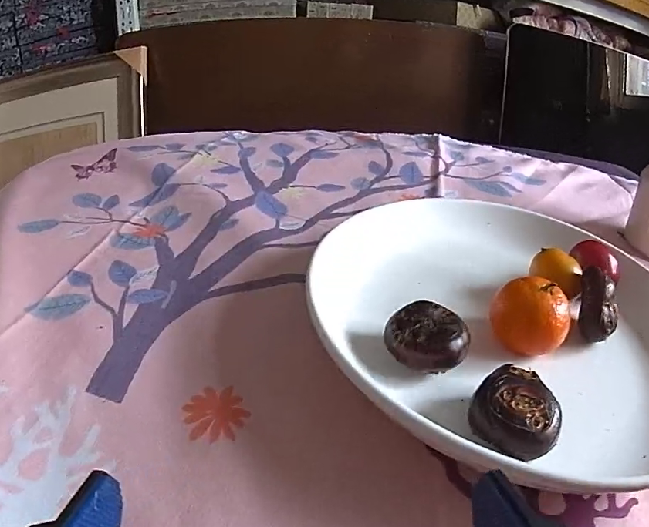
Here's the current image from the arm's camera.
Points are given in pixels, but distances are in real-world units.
Query: How far is the spot at pixel (x=18, y=303) away from the spot at pixel (x=126, y=3)? A rough figure will do. Say it as you would aloud.
Result: Forty-one inches.
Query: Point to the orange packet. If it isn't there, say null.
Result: null
Query: Tell me how far it is between the spot at pixel (x=155, y=310) and the spot at pixel (x=49, y=184). A rough figure will do. Say it as you would aloud.
Result: Twelve inches.
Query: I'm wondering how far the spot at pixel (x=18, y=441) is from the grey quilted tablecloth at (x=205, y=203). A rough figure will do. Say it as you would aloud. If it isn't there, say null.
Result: null
Query: What's the range from the camera to the pink tablecloth at (x=187, y=320)? A rough figure will do. Say it as you would aloud. If it isn't there, say null.
Result: Ten inches.
